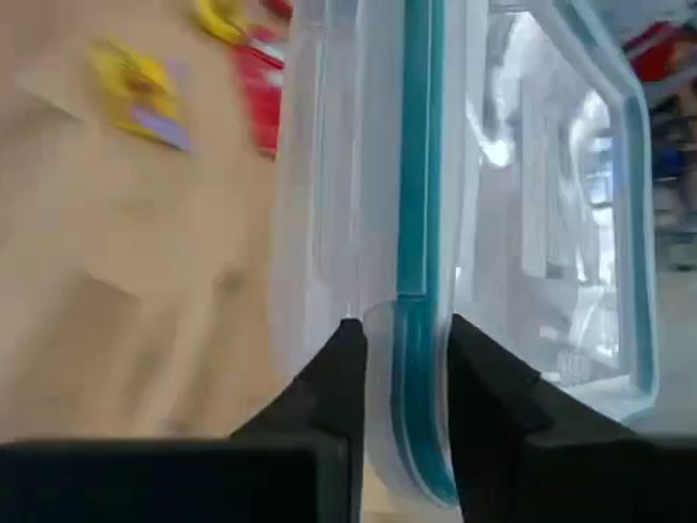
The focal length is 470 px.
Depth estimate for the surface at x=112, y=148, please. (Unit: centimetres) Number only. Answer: 34.2
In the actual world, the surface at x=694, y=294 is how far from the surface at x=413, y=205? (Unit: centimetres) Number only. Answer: 417.7
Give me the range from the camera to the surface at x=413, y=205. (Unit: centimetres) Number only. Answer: 9.5
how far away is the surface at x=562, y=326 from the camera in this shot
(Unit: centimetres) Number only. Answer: 22.8
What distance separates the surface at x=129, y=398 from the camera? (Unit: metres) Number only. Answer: 0.286
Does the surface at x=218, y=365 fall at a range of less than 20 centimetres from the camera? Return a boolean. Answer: False
